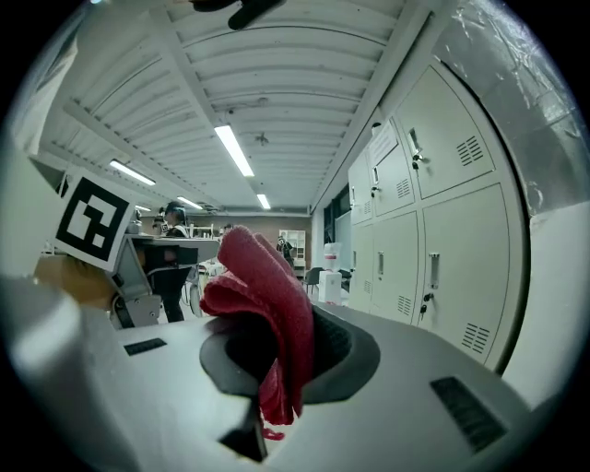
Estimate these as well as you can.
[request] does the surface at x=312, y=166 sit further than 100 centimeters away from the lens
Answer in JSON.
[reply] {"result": true}
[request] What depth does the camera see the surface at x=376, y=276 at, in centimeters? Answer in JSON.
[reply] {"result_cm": 62.3}
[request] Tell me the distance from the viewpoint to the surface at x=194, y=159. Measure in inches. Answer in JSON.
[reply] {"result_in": 87.6}
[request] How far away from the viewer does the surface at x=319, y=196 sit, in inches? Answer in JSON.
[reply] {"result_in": 151.3}
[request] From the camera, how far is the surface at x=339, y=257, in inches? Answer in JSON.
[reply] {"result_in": 83.4}
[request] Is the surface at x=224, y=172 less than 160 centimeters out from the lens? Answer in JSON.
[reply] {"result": false}
